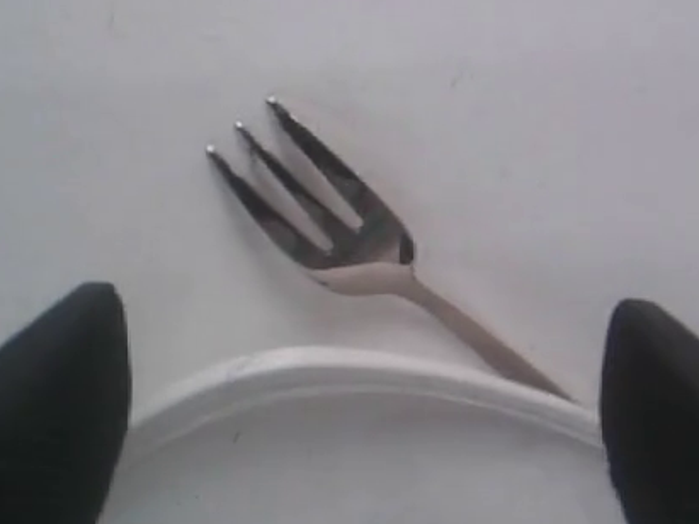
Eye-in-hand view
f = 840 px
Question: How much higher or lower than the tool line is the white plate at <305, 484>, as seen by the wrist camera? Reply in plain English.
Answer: In the wrist camera image, the vertical offset of the white plate at <305, 484> from the gripper's pointing line is 3.1 in down.

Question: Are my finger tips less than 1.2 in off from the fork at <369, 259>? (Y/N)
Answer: N

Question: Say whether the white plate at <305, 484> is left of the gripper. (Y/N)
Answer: Y

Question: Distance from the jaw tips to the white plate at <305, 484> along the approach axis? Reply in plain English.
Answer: Moving straight along its axis, the tool tip reaches the level of the white plate at <305, 484> after 2.9 in.

